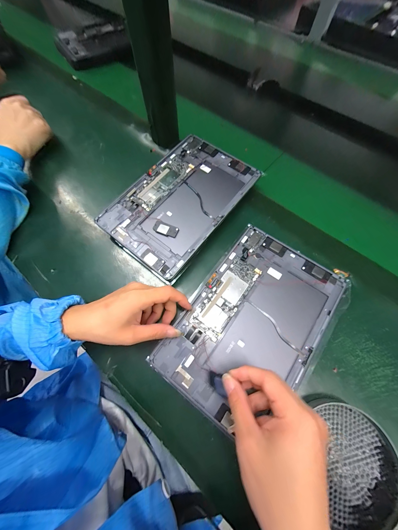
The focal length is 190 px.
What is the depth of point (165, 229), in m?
0.302
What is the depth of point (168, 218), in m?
0.319
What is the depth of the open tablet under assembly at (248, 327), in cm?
26.4
